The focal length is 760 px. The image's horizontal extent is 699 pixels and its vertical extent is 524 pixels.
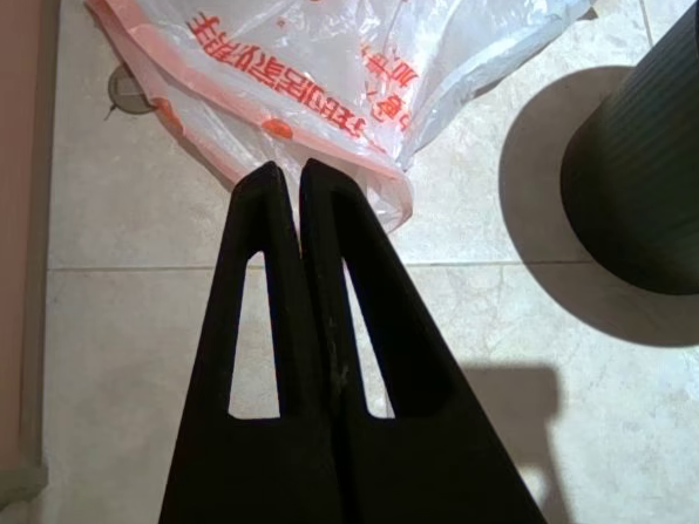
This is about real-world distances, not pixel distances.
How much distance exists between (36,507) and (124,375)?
0.413 feet

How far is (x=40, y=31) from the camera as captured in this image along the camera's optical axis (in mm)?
642

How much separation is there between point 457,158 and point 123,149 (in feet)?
1.048

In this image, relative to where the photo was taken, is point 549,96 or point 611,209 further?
point 549,96

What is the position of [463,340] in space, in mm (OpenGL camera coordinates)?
(99, -69, -711)

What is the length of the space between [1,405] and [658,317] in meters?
0.574

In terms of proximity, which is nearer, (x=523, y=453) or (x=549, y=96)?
(x=523, y=453)

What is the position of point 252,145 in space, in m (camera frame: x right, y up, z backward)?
(-0.089, 0.107, -0.695)

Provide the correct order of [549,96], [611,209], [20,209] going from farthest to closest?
[549,96]
[611,209]
[20,209]

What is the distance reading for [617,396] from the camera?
722 mm

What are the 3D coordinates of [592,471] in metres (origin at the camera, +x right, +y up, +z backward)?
(0.204, -0.178, -0.702)

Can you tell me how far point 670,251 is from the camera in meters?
0.657

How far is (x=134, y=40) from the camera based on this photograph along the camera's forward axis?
0.693 meters

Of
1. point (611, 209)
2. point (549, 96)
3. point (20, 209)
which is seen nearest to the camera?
point (20, 209)

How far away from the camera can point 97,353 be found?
24.89 inches

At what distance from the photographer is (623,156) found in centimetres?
64.3

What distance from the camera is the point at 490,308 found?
0.721 meters

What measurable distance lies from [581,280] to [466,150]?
6.28 inches

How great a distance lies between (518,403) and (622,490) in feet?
0.358

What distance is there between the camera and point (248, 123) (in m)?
0.694

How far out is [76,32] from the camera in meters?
0.710

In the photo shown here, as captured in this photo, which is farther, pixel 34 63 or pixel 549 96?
pixel 549 96

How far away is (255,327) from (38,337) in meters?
0.188
